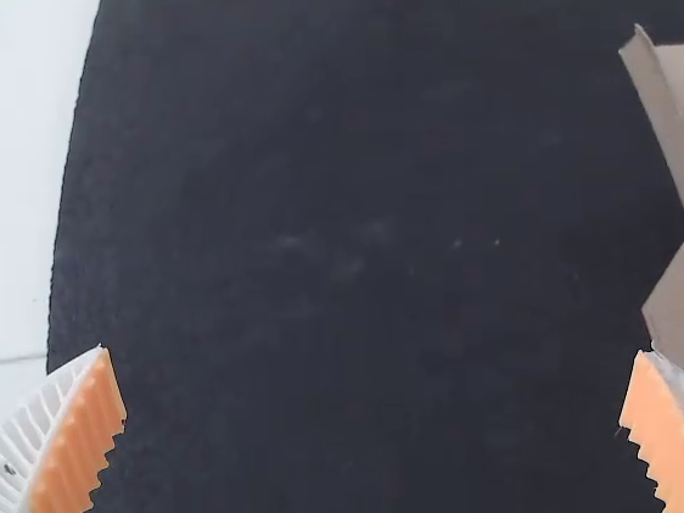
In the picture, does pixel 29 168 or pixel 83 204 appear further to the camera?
pixel 29 168

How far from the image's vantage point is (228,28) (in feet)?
1.825

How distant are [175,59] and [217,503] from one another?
370mm

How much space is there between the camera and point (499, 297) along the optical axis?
40.6 cm

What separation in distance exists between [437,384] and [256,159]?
0.208 metres

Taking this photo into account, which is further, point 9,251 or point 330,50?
point 330,50

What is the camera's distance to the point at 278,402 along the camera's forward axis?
15.26 inches

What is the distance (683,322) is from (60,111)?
516mm

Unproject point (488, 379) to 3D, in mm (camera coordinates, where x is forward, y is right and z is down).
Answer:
(382, 85, 72)

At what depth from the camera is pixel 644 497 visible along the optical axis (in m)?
0.334

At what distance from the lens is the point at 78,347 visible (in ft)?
1.364

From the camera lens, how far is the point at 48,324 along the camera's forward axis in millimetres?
432

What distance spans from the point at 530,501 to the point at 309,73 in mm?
355

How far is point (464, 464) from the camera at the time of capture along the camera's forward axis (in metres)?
0.359

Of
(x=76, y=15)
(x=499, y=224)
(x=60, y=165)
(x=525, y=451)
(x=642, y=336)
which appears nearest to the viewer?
(x=525, y=451)

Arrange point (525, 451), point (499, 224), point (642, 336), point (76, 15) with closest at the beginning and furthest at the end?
point (525, 451)
point (642, 336)
point (499, 224)
point (76, 15)

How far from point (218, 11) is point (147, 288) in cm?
28.0

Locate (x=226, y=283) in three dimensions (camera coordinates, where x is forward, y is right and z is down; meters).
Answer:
(0.429, -0.074, 0.017)

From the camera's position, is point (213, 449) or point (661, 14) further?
point (661, 14)

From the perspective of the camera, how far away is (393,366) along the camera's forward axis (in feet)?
1.286

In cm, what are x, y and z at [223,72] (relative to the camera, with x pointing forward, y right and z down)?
(52.7, -9.9, -15.0)

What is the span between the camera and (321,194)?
1.496ft

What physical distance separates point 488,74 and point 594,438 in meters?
0.287
